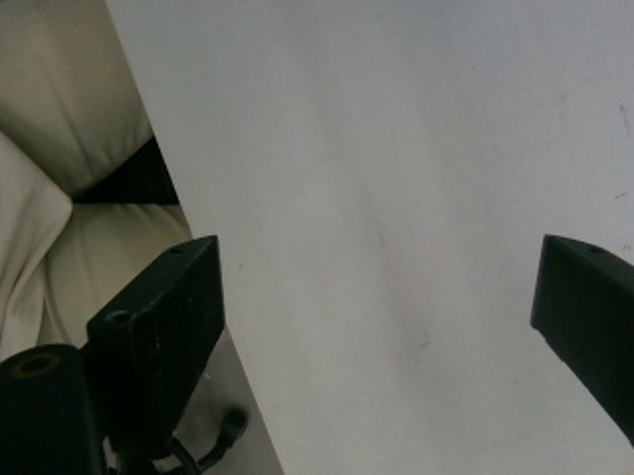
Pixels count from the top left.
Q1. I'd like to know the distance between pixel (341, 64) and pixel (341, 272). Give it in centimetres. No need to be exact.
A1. It's about 11cm.

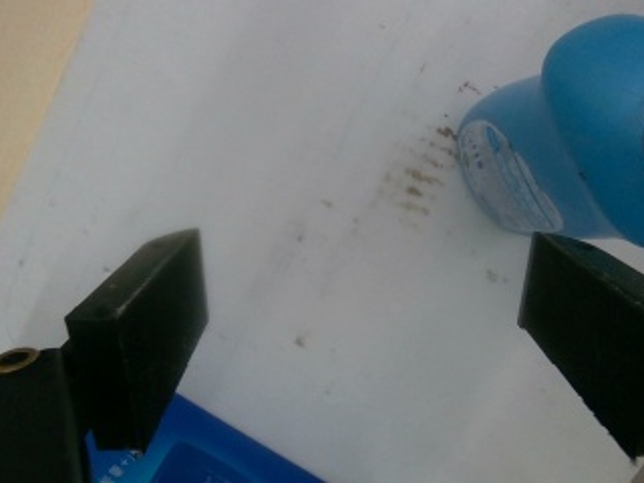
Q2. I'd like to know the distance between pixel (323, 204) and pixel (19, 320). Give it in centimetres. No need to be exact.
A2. It's about 25cm.

